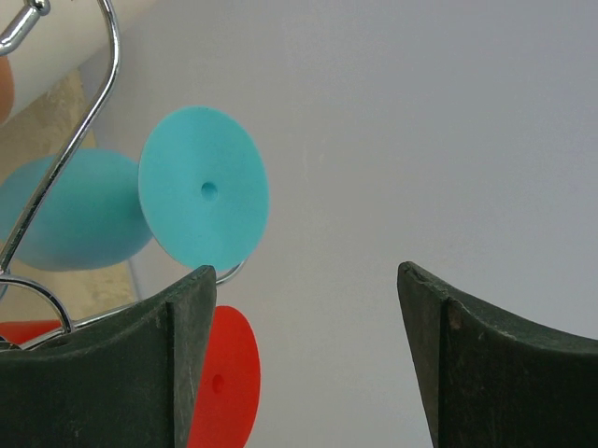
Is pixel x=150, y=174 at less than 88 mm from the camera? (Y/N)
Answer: N
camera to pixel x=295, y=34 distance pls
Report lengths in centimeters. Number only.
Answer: 36.8
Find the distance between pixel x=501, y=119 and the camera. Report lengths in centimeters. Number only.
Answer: 32.9
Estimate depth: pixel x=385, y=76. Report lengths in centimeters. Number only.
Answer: 35.2
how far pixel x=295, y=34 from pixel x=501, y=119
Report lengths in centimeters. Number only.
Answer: 21.5
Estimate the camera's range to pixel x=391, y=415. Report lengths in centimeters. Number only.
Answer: 48.1
